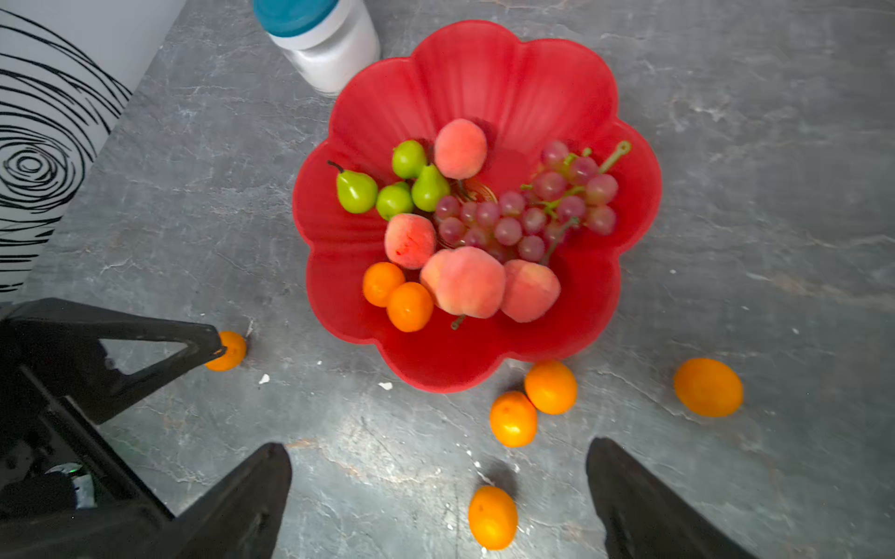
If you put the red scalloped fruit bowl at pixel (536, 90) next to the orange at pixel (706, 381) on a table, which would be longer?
red scalloped fruit bowl
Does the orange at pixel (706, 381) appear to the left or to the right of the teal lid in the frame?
right
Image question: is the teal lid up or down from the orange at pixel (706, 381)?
up
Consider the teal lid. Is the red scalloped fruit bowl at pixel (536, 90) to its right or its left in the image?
right
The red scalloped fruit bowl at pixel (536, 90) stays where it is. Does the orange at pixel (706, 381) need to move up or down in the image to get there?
up
